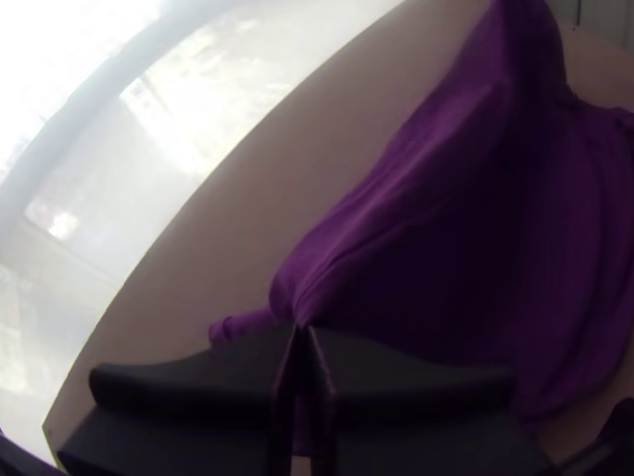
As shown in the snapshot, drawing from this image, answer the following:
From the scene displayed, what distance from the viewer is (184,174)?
0.48m

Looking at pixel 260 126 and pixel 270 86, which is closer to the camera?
pixel 260 126

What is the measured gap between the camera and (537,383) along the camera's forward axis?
13.5cm

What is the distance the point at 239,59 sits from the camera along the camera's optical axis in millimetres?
466

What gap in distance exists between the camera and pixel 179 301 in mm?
289

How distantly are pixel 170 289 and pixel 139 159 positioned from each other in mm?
240

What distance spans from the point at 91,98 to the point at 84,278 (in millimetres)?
285

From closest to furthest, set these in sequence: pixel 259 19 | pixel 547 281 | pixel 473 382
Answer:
pixel 473 382, pixel 547 281, pixel 259 19

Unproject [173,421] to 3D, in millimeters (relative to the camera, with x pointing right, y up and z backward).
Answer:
(-22, -28, -36)

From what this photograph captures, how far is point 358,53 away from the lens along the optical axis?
0.43 m

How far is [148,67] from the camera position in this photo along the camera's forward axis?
354 millimetres

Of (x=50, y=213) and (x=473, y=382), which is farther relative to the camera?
(x=50, y=213)

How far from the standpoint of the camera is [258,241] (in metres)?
0.30

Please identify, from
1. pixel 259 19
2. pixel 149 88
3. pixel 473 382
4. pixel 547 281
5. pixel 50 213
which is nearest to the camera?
pixel 473 382

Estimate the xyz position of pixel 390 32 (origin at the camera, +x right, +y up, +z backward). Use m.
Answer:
(0.138, 0.371, -0.447)

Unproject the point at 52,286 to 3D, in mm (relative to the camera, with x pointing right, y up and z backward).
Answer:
(-418, -75, -342)

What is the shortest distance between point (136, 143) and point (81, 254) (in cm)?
19.8

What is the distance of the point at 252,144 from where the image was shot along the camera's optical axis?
0.38 meters

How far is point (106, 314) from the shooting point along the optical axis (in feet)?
1.03

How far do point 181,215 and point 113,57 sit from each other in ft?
0.87

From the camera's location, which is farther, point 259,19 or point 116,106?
point 259,19

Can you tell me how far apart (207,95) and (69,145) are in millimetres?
244

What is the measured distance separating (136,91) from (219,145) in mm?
188
